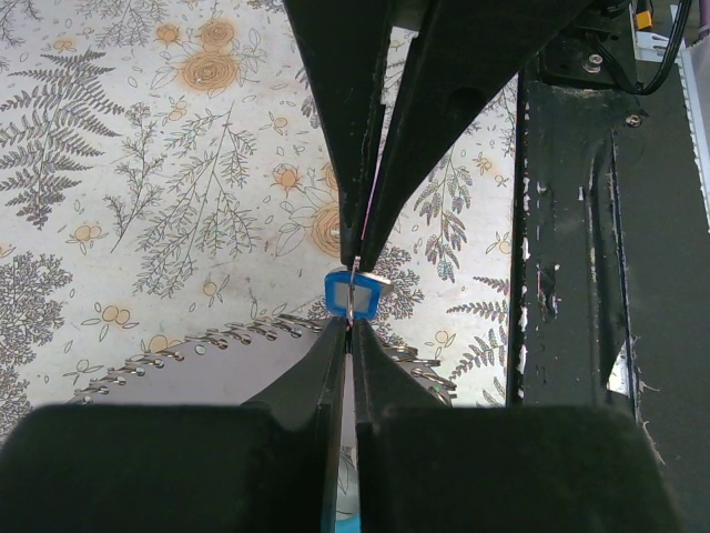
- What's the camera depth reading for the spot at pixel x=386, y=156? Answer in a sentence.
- The spot at pixel x=386, y=156 sits about 4.3 inches away.
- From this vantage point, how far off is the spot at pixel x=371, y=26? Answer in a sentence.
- It's about 3.1 inches away.
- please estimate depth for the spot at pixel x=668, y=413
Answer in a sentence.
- I'd say 8.9 inches.
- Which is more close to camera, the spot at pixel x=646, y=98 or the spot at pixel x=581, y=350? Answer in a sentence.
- The spot at pixel x=581, y=350 is closer to the camera.
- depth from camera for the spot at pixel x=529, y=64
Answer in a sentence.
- The camera is 13.0 inches from the spot at pixel x=529, y=64.
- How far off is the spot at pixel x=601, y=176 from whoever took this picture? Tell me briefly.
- Close to 11.4 inches.
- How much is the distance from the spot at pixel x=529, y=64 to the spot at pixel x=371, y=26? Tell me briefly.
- ~12.1 inches
